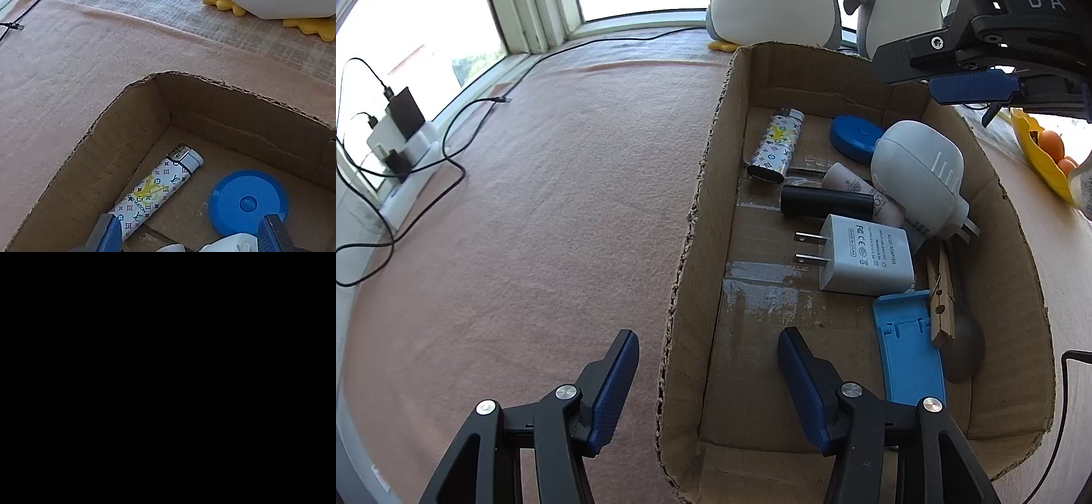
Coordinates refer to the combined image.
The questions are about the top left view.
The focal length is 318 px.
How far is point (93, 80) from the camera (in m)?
0.308
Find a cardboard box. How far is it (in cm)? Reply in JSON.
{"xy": [269, 111], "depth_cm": 17.9}
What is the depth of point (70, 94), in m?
0.304
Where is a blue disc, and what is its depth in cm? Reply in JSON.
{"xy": [248, 203], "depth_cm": 19.0}
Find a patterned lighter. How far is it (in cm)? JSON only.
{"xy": [156, 191], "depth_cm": 21.0}
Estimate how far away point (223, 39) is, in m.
0.304
